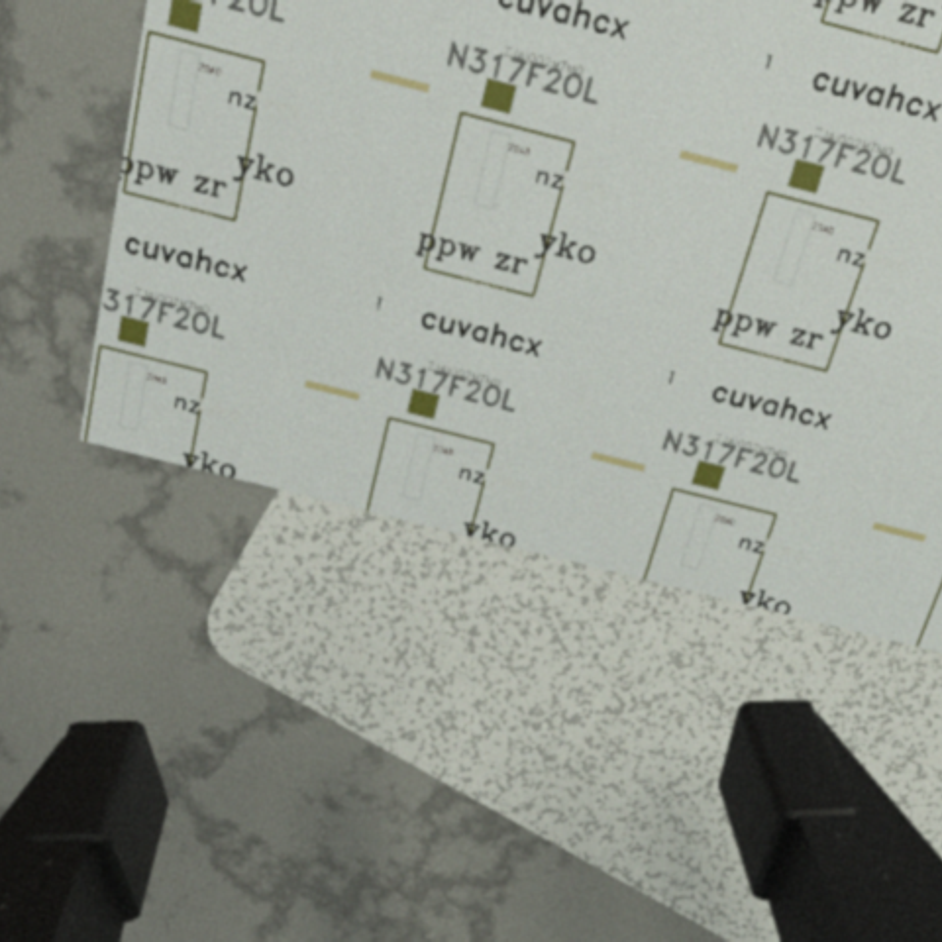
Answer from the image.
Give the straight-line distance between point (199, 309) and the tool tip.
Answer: ~0.123 meters
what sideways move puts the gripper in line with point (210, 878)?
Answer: left 0.058 meters
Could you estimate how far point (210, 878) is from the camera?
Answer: ~0.228 meters
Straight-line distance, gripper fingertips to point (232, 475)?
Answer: ~0.111 meters
